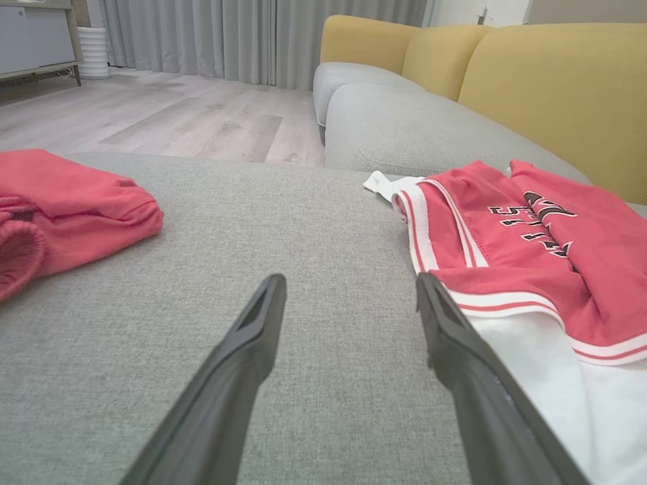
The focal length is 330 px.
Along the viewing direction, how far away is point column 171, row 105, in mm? 2231 mm
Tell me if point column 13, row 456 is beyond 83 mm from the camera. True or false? true
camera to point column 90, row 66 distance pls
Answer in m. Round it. 2.63 m
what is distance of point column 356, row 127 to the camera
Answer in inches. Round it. 32 in
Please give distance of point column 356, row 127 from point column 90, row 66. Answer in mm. 2797 mm
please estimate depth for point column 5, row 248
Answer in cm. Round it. 19 cm
